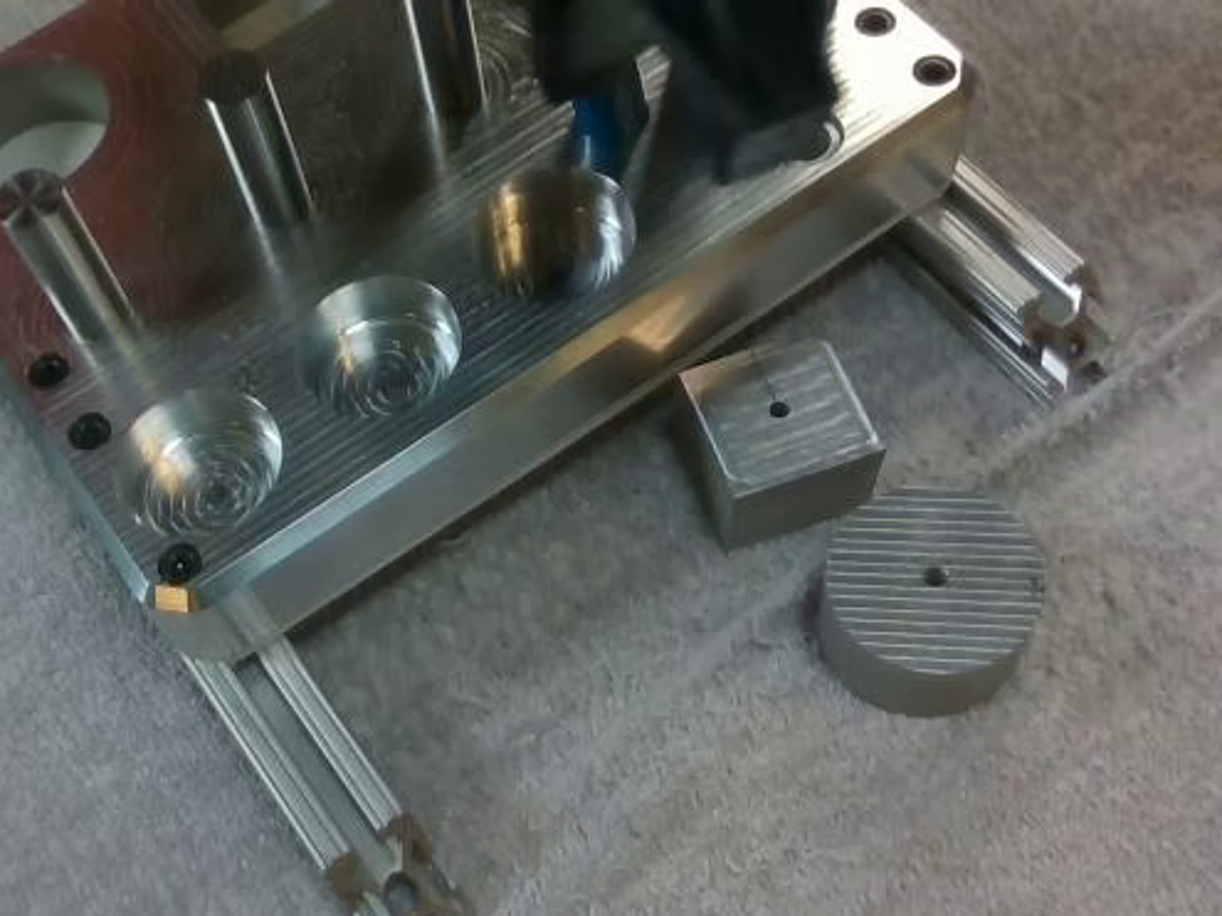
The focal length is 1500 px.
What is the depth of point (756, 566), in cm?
39.0
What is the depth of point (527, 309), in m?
0.365
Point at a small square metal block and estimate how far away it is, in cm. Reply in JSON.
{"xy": [791, 450], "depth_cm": 37.1}
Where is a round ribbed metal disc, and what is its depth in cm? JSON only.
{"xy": [934, 593], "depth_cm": 35.2}
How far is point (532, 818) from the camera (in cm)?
37.0
